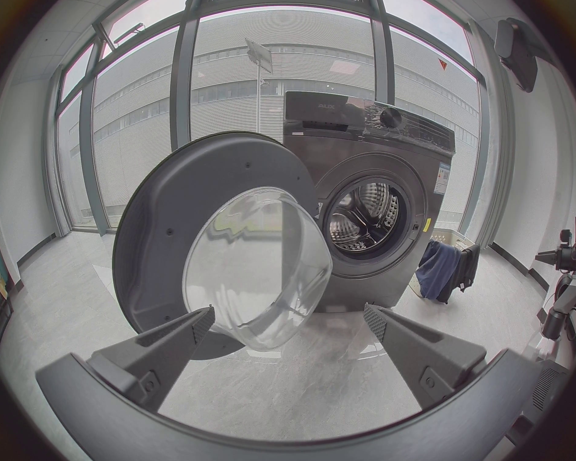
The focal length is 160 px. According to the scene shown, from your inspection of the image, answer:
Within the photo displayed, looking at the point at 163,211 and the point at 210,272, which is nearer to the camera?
the point at 163,211

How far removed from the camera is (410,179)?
1.341 ft

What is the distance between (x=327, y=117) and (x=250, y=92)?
93.9cm

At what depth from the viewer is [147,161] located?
40.62 inches

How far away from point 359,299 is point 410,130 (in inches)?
26.21

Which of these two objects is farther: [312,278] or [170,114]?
[170,114]

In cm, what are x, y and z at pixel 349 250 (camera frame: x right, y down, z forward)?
(24.5, 7.8, 60.6)

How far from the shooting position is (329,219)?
1.570 ft

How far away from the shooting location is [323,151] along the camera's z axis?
0.39 meters

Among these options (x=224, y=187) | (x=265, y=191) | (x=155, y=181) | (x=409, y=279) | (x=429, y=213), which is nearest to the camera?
(x=155, y=181)

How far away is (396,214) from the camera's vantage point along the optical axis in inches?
20.40

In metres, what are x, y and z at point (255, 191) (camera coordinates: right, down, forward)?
(-0.048, -0.058, 0.229)

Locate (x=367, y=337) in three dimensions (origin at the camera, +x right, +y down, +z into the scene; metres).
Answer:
(0.348, 0.466, 0.567)

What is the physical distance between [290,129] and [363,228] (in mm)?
561

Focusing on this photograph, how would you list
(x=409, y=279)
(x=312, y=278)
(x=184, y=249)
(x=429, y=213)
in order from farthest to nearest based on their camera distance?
(x=409, y=279) → (x=429, y=213) → (x=312, y=278) → (x=184, y=249)

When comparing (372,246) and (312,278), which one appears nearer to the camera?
(312,278)

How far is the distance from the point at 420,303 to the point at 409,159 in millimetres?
797

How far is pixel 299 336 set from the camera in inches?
23.18

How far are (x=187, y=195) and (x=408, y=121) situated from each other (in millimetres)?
562

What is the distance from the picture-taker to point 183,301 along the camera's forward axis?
180mm

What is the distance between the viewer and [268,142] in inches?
8.66

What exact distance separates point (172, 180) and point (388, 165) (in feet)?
1.67

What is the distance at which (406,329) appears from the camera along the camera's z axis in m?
0.06
